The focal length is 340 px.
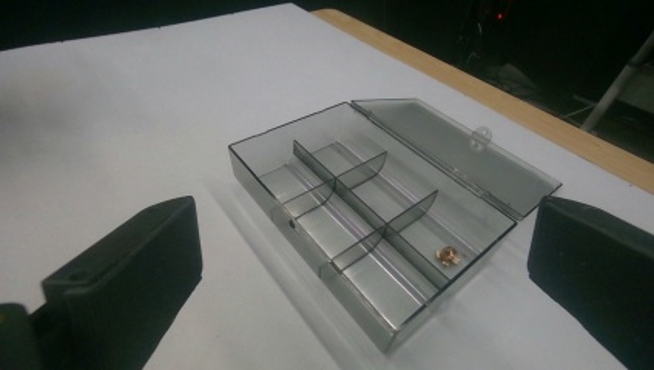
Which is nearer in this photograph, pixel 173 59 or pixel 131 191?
pixel 131 191

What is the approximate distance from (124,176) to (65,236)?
0.222ft

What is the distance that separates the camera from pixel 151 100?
378 millimetres

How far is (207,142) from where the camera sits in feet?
1.09

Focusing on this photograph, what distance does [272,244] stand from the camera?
0.26 meters

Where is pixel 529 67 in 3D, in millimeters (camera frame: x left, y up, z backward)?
(-1028, 596, -1683)

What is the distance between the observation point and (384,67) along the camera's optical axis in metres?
0.48

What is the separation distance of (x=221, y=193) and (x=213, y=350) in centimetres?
13.0

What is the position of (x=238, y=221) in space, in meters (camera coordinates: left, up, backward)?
(0.070, -0.029, -0.267)

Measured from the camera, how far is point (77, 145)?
31.6cm

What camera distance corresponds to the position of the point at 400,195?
0.970 feet

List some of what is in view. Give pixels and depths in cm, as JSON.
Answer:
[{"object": "box", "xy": [293, 232], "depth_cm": 22.8}]

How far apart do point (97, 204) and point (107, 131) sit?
102 millimetres

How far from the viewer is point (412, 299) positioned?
227 mm

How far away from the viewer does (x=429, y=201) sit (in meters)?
0.27

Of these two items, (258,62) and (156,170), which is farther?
(258,62)

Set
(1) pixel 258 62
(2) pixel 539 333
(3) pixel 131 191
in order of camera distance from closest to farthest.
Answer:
(2) pixel 539 333
(3) pixel 131 191
(1) pixel 258 62

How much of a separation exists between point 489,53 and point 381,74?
175.7 cm
